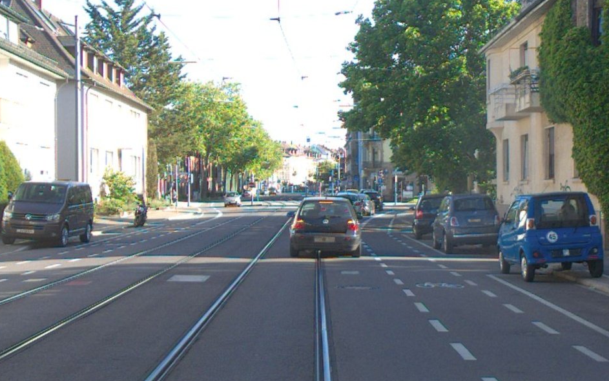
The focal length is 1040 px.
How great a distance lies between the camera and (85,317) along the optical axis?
13.2 m

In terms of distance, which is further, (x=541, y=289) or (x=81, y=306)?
(x=541, y=289)

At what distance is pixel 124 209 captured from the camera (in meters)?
61.6

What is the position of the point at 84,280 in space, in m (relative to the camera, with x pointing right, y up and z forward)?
(-3.84, -1.50, 18.47)

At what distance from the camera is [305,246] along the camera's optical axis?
2406 cm

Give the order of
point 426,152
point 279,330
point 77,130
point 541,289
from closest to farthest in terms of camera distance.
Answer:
point 279,330 → point 541,289 → point 426,152 → point 77,130

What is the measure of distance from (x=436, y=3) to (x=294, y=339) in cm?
3491

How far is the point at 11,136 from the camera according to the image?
45.7m

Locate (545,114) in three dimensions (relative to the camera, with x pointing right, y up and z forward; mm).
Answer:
(7605, 2287, 32669)

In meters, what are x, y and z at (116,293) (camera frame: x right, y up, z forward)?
(-2.88, -1.50, 16.11)

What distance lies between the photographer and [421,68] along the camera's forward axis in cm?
4299

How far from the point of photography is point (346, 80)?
47.6 metres

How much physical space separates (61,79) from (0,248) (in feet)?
76.5

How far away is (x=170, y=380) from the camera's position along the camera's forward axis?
28.9 feet

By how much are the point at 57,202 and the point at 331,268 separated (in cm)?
1434

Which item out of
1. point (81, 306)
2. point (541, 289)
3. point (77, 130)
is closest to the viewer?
point (81, 306)

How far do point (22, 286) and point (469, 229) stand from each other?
42.5 ft

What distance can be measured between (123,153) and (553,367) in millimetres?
64192

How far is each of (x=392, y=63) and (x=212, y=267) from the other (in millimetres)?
29595

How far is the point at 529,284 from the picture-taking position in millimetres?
17752

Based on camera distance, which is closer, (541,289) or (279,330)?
(279,330)

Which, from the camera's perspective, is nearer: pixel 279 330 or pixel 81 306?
pixel 279 330

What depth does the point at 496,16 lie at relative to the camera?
42.9 m
